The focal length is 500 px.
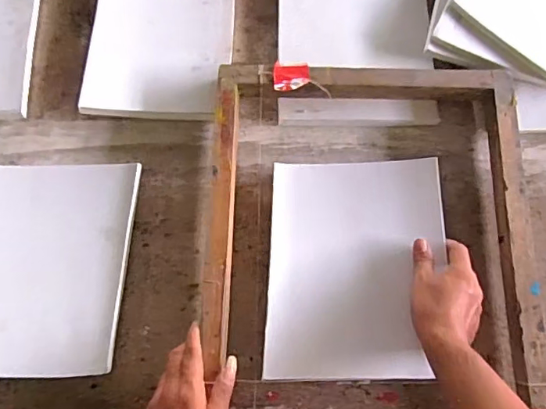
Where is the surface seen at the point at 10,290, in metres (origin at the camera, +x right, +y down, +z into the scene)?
(-0.320, 0.104, 0.644)

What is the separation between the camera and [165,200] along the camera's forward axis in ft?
2.24

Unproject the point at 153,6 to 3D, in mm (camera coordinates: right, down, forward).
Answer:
(-171, -287, 721)

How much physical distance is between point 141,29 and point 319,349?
49.7 cm

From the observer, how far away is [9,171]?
2.223ft

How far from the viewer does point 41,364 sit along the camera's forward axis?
2.003 ft

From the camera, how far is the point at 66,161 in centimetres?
70.6

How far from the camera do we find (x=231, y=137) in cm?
65.2

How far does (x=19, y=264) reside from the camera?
653 mm

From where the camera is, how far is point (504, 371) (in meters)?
0.60

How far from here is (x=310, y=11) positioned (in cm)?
72.5

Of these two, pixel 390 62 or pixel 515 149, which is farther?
pixel 390 62

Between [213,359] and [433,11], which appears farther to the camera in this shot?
[433,11]

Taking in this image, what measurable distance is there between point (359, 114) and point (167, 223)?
11.68 inches

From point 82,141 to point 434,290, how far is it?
0.50m

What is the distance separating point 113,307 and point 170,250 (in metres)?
0.10

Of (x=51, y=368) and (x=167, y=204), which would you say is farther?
(x=167, y=204)

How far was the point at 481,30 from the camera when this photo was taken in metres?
0.68

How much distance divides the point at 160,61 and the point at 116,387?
42.7 centimetres

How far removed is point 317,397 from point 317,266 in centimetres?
15.4

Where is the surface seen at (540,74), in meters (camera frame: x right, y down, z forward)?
(0.368, -0.179, 0.659)
